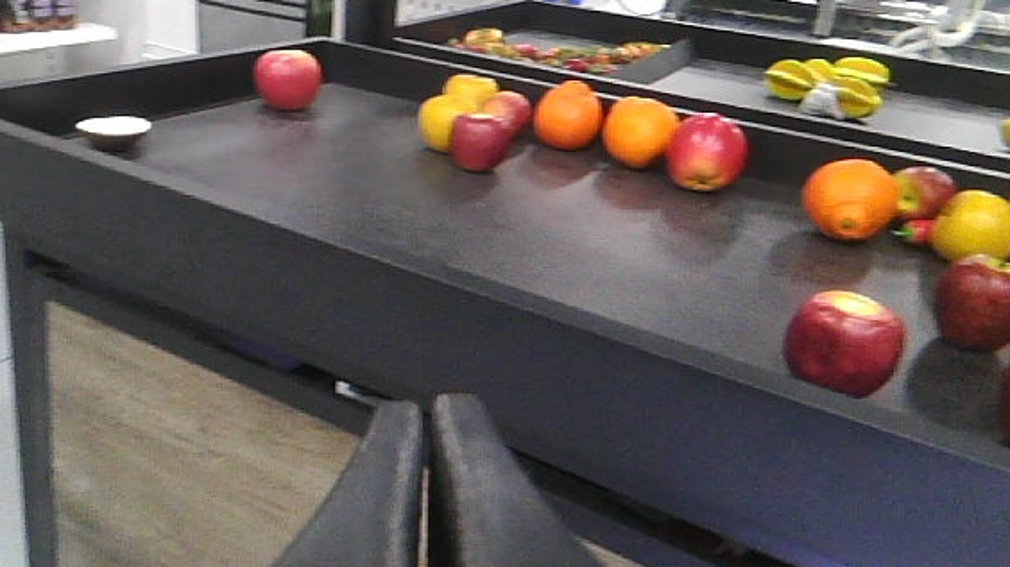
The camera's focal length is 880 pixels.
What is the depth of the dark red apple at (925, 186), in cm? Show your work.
Physical size: about 6.0 cm
Edge pixels: (924, 167), (928, 217)
Apparent size = sqrt((928 - 924)^2 + (217 - 167)^2) = 50 px
Depth = focal length * physical size / apparent size = 880 * 6.0 / 50 = 105.6 cm
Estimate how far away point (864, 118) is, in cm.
157.5
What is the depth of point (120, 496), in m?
1.058
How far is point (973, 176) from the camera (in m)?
1.083
